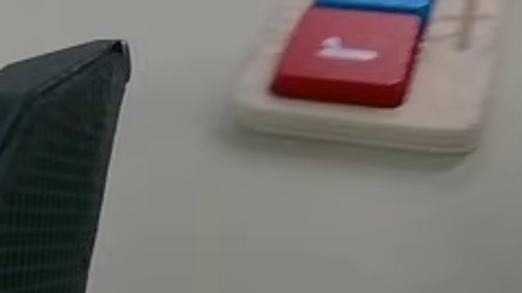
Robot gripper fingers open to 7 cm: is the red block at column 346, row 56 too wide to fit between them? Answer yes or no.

No.

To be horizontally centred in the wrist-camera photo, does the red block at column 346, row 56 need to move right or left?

left

